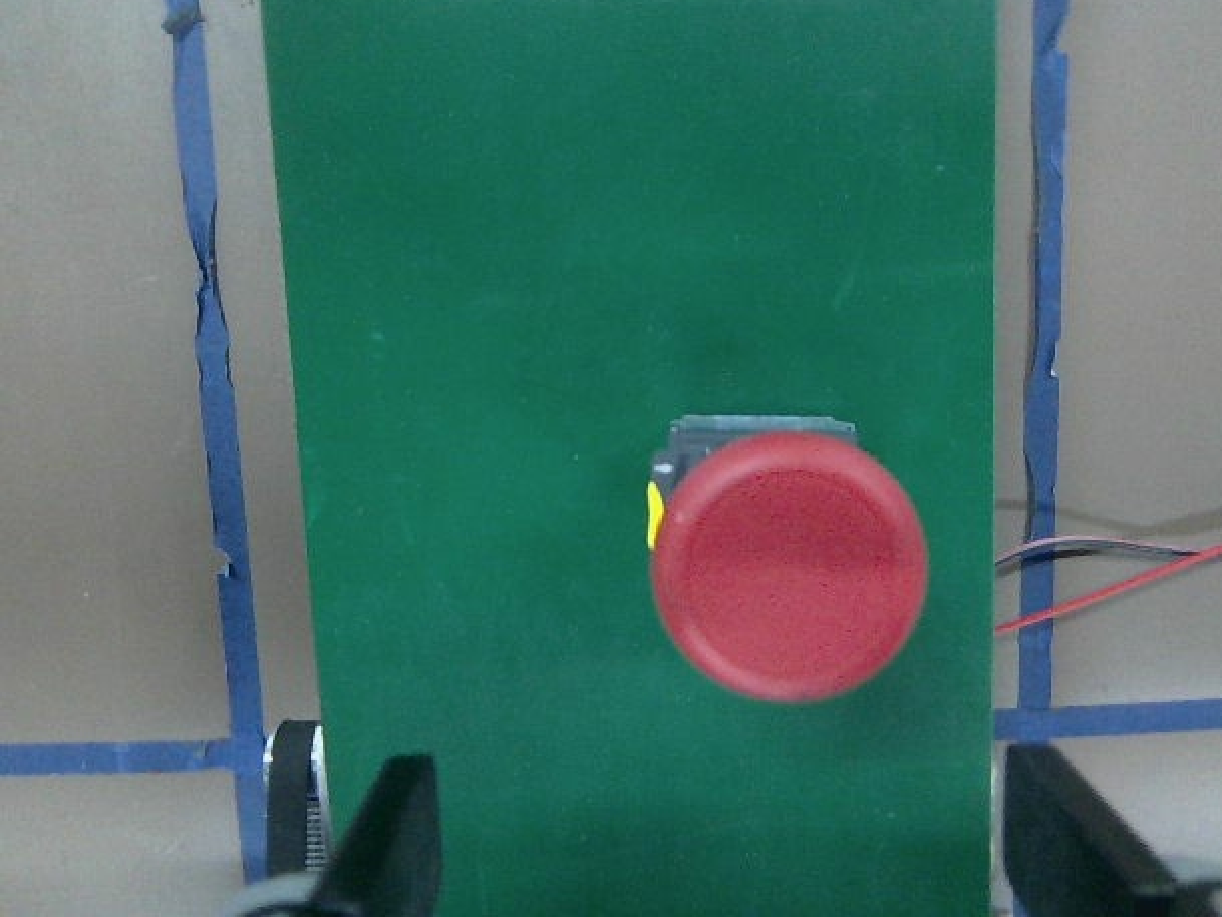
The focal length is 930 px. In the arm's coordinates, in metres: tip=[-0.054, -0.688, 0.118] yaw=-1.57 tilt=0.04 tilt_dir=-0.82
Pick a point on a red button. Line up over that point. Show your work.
Red button: at (791, 550)
Where the gripper would land: (695, 681)
Gap right in the image ≈ 0.011 m
Gap up in the image ≈ 0.042 m
Image right, in the arm's axes = (cos(yaw), sin(yaw)) = (cos(-1.57), sin(-1.57)) = (0.001, -1.000)
Image up, in the arm's axes = (-sin(yaw), cos(yaw)) = (1.000, 0.001)
Move = gap right · image right + gap up · image up = 0.011 · (0.001, -1.000) + 0.042 · (1.000, 0.001) = (0.042, -0.011) m
Goal = tip + move = (-0.054, -0.688) + (0.042, -0.011) = (-0.012, -0.699) m
Distance to move = √(0.042² + (-0.011)²) = 0.043 m
Lined up already (within 0.02 m)? 0.043 ≥ 0.02, so no
